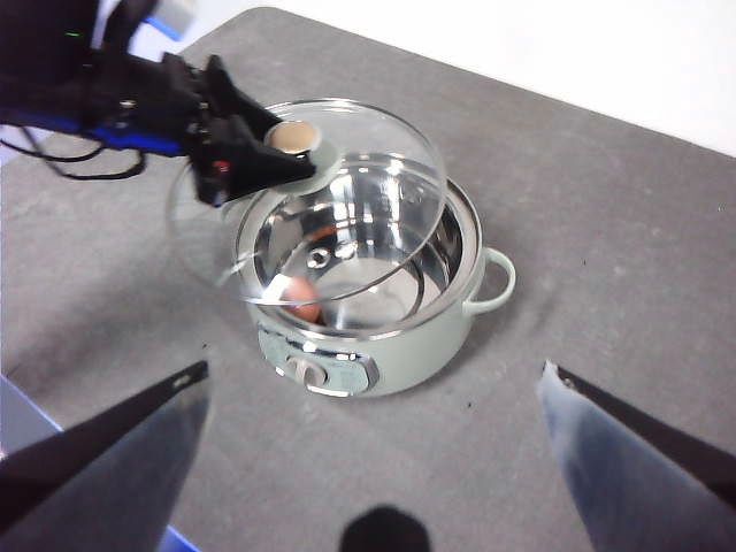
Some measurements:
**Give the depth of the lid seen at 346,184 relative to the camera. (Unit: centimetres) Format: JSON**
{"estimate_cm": 56.2}

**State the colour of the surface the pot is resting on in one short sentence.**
The surface is grey.

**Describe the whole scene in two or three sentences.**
A black robotic gripper on the left holds a clear lid by its knob, tilted over an open pale green electric pot with a shiny metal interior. A reddish-brown rounded object is visible at the pot, which sits on a grey surface. Blurred gripper fingers appear at the lower left and lower right edges of the view.

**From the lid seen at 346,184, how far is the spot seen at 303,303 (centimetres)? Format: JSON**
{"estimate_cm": 15.5}

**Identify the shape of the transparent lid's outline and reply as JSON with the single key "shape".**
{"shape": "round"}

